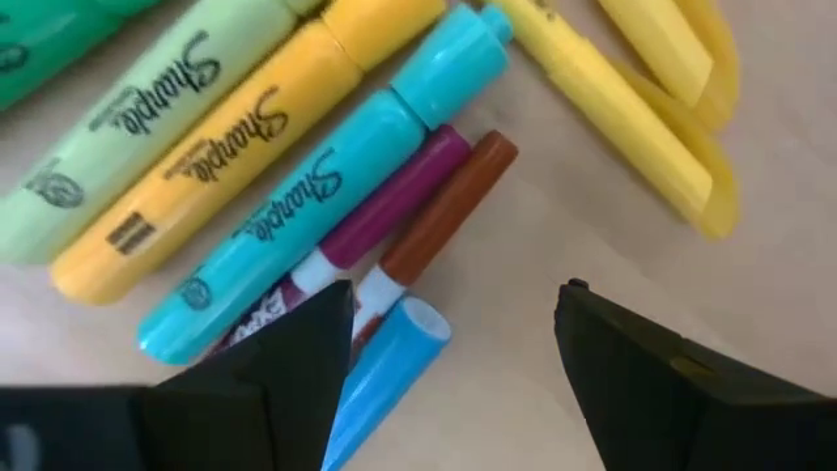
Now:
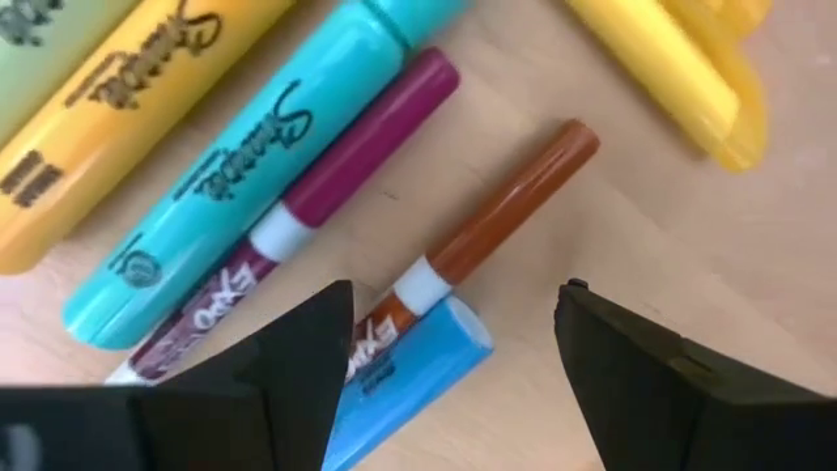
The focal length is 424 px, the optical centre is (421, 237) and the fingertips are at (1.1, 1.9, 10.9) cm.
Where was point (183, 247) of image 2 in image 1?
[238, 281]
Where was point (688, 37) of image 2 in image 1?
[669, 129]
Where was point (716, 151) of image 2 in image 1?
[695, 220]
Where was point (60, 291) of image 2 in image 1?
[139, 315]
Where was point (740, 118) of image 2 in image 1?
[714, 193]
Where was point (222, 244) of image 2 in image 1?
[270, 279]
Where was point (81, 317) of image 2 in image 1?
[152, 336]
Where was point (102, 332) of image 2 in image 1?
[168, 350]
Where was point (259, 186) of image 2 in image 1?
[297, 232]
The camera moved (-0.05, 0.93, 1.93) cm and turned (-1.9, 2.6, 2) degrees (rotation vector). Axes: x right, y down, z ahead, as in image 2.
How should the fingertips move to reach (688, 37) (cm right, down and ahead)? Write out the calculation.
Match in image 1: (669, 129)
Lens distortion: small
With the camera's turn undone = (669, 129) rotated by (1.9, -2.6, -2) degrees = (642, 109)
Disparity in y = 109 − 37 = 72 px
Pixels from centre = 109 − 237 = -128 px
Depth = (focal length × move down − pixels from centre × move ahead) ÷ disparity = (424 × 0.93 − (-128) × 1.93) ÷ 72 = (394.32 − (-247.04)) ÷ 72 = 641.36 ÷ 72 = 8.9 cm
Right of the camera = (x − centre x) × depth ÷ focal length = (688 − 421) × 8.9 ÷ 424 = 5.6 cm
Down from the camera = (y − centre y) × depth ÷ focal length = (37 − 237) × 8.9 ÷ 424 = -4.2 cm
From the fingertips = (right, down, depth) − fingertips = (5.6, -4.2, 8.9) − (1.1, 1.9, 10.9) = (4.5, -6.1, -2.0) cm
Between the fingers? no
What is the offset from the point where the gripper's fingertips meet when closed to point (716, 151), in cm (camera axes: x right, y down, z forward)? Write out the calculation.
Match in image 1: (695, 220)
Lens distortion: small
With the camera's turn undone = (695, 220) rotated by (1.9, -2.6, -2) degrees = (668, 198)
Disparity in x = 668 − 716 = -48 px
Pixels from centre = 668 − 421 = 247 px
Depth = (focal length × move right − pixels from centre × move ahead) ÷ disparity = (424 × (-0.05) − 247 × 1.93) ÷ (-48) = (-21.2 − 476.71) ÷ (-48) = -497.91 ÷ (-48) = 10.4 cm
Right of the camera = (x − centre x) × depth ÷ focal length = (716 − 421) × 10.4 ÷ 424 = 7.2 cm
Down from the camera = (y − centre y) × depth ÷ focal length = (151 − 237) × 10.4 ÷ 424 = -2.1 cm
From the fingertips = (right, down, depth) − fingertips = (7.2, -2.1, 10.4) − (1.1, 1.9, 10.9) = (6.1, -4.0, -0.5) cm
Between the fingers? no
